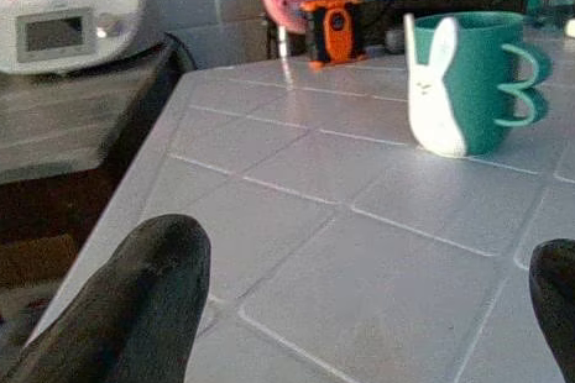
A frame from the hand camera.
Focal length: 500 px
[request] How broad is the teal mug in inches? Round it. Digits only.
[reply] 4
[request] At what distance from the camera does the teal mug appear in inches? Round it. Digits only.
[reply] 12
